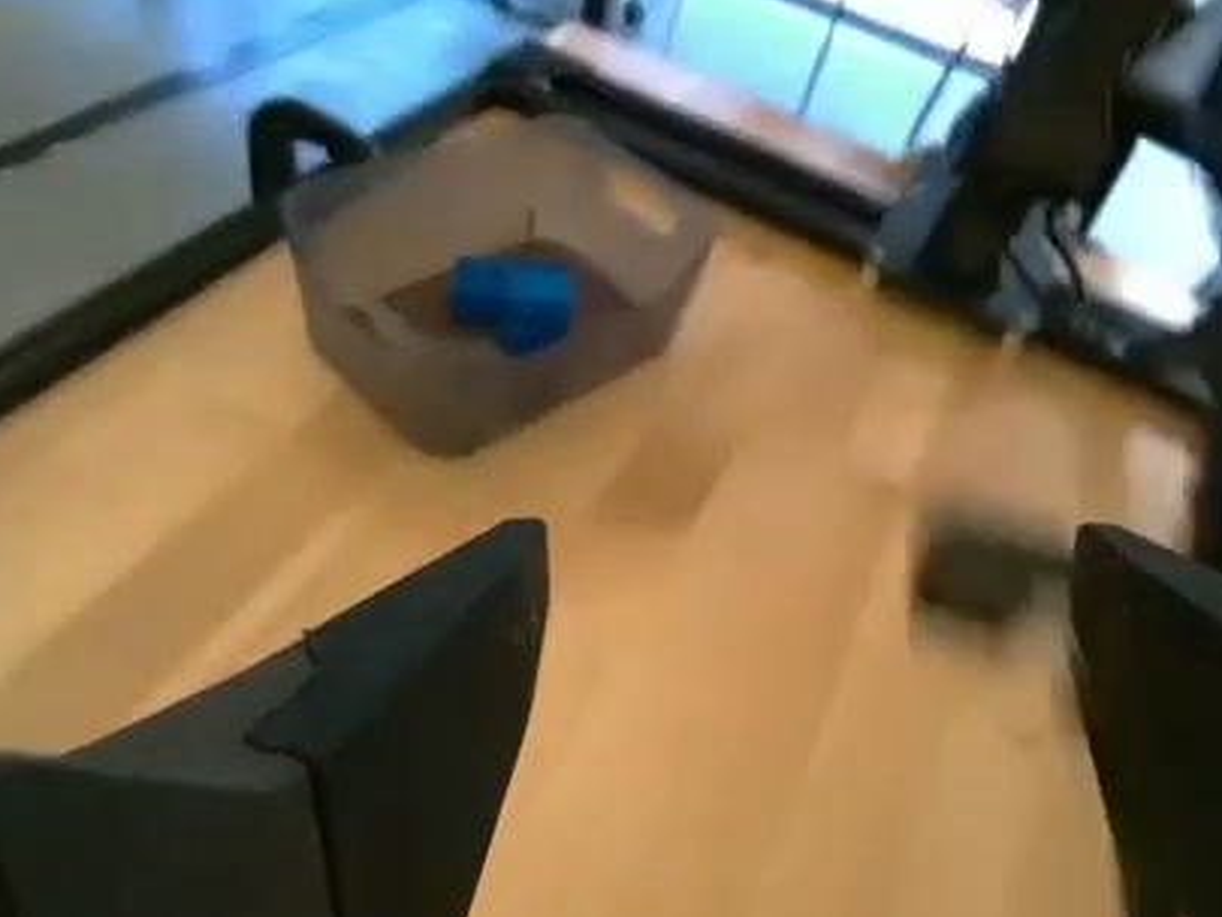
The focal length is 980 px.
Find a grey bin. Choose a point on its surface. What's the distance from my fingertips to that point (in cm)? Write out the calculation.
Where the fingertips would meet: pixel (812, 572), depth ≈ 11.0 cm
Grey bin: pixel (520, 179), depth ≈ 61.3 cm
Ahead = object depth − fingertip depth = 61.3 − 11.0 = 50.3 cm
Right of the fingertips ≈ -13.6 cm
Down from the fingertips ≈ -15.8 cm
Straight-line distance = √(ahead² + right² + down²) = √(50.3² + (-13.6)² + (-15.8)²) = 54.4 cm
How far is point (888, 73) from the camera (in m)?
3.199
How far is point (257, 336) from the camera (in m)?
0.525
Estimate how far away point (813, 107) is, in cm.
288.7
